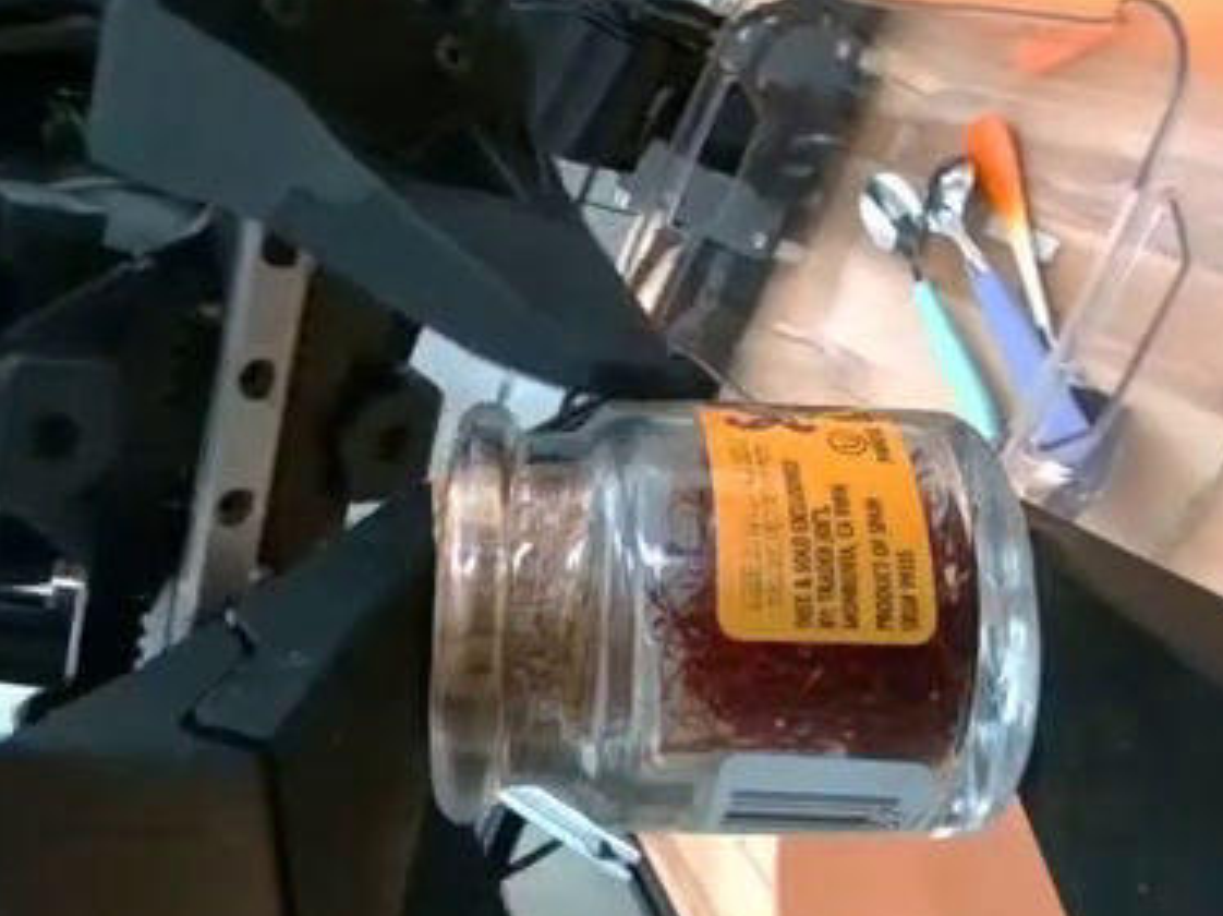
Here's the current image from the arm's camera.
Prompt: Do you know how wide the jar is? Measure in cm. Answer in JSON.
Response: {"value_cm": 4.8}

